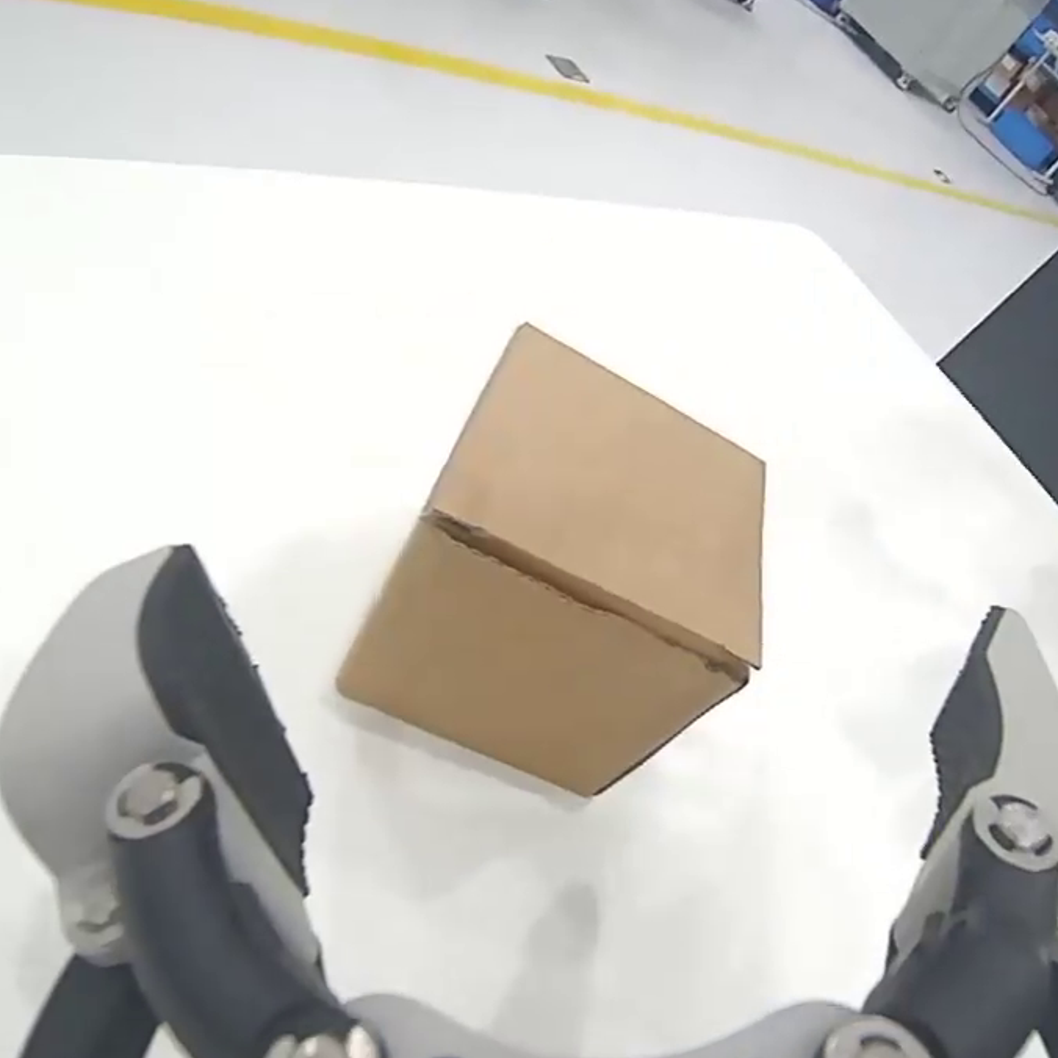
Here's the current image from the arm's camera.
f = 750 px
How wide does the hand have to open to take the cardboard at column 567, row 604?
about 80mm

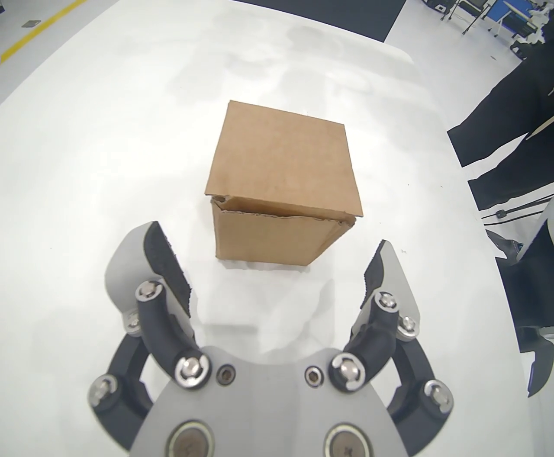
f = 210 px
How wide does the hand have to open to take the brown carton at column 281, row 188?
about 79mm

